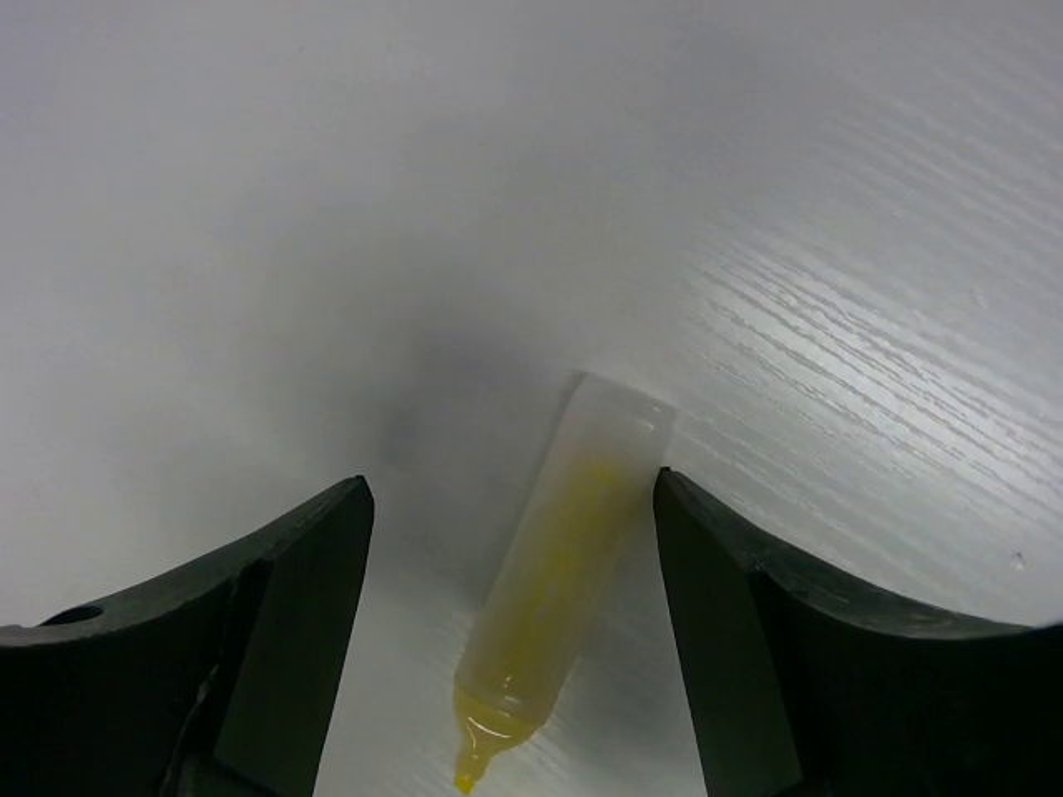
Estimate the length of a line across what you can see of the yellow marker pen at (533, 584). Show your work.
True size ≈ 2.2 cm
Opposite edges: (501, 571), (591, 609)
Size in pixels = sqrt((591 - 501)^2 + (609 - 571)^2) = 98 px
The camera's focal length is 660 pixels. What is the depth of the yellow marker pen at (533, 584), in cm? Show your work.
Distance = focal length * true size / size in pixels = 660 * 2.2 / 98 = 14.8 cm
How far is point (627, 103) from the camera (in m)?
0.14
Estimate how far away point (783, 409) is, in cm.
14.3
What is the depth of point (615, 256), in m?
0.15
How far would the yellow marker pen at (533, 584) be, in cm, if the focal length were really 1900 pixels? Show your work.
Distance = focal length * true size / size in pixels = 1900 * 2.2 / 98 = 42.7 cm
